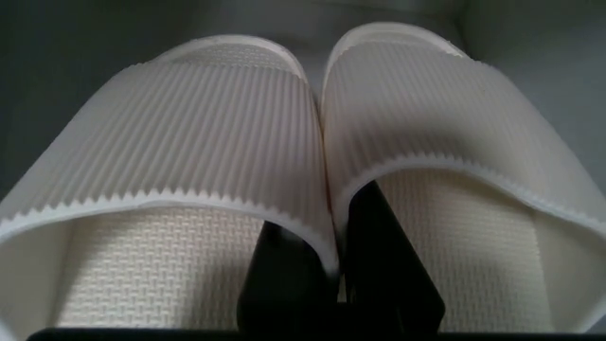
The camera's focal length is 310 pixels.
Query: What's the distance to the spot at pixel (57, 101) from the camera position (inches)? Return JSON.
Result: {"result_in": 7.9}
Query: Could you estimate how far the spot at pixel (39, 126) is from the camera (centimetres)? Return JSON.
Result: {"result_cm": 19.2}
